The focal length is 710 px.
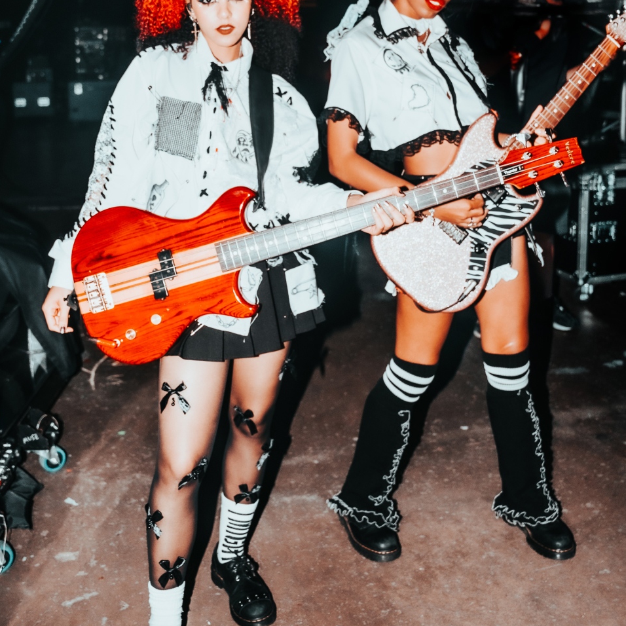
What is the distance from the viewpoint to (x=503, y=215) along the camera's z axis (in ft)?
6.97

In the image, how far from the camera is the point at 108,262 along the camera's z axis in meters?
1.78

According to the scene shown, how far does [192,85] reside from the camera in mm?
1815

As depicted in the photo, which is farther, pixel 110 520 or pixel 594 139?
pixel 594 139

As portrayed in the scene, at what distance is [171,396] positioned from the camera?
187cm

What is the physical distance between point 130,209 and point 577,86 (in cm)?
137

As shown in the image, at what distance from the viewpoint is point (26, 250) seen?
139 inches

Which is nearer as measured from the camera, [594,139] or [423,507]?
[423,507]

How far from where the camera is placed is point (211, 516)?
9.34 ft

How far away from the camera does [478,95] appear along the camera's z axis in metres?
2.28

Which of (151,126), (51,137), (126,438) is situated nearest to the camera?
(151,126)

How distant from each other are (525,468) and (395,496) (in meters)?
0.67

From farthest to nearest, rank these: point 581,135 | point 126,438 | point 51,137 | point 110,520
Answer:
point 51,137
point 581,135
point 126,438
point 110,520

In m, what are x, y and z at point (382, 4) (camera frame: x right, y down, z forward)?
(0.22, -0.99, 2.24)

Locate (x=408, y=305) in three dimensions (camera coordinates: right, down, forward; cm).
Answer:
(31, -3, 232)

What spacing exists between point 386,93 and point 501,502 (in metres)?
1.60

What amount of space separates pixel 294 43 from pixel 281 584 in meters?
1.78

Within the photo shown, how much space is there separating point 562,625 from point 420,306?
3.60 feet

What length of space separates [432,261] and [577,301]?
344 centimetres

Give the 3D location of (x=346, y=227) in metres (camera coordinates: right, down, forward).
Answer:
(0.09, -0.23, 1.88)

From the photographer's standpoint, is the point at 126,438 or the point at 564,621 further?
the point at 126,438

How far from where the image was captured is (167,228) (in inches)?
70.0

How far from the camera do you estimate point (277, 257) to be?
6.28 feet
